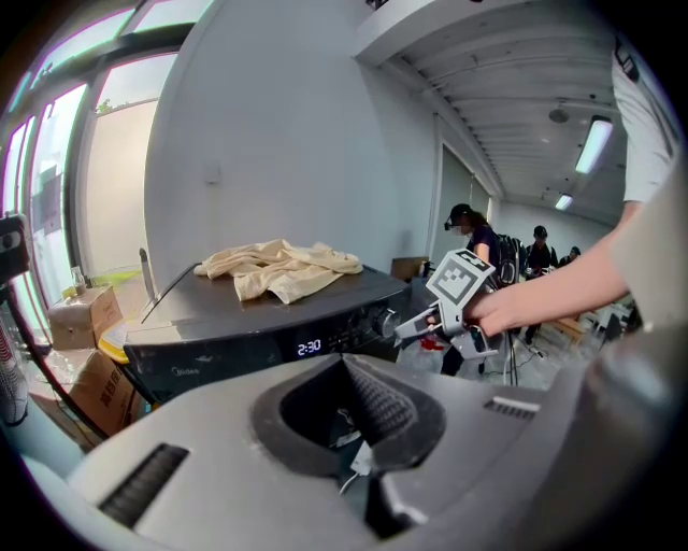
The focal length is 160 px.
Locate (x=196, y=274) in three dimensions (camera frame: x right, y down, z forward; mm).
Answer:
(-427, 0, 377)

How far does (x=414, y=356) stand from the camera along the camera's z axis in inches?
29.66

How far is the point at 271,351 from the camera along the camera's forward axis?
0.719 ft

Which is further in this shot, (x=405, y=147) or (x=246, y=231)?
(x=405, y=147)

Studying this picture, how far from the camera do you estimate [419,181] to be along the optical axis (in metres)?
1.36

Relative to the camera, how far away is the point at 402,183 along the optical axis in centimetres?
123.8

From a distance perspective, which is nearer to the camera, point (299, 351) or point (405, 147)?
point (299, 351)

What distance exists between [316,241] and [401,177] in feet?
3.07

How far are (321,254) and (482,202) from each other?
14.401 feet

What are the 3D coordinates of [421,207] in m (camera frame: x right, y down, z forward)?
(0.792, -0.684, 1.471)

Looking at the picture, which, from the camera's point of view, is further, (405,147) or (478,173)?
(478,173)

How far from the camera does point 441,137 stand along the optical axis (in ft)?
4.48

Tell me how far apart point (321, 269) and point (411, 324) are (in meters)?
0.26

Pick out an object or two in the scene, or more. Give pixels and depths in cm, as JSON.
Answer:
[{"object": "lit display", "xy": [307, 348], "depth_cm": 25.1}]

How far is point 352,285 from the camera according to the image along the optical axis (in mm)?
381

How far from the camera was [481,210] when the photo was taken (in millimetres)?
2935

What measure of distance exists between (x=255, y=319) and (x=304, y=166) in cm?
90.3

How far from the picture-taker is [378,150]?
3.353 ft
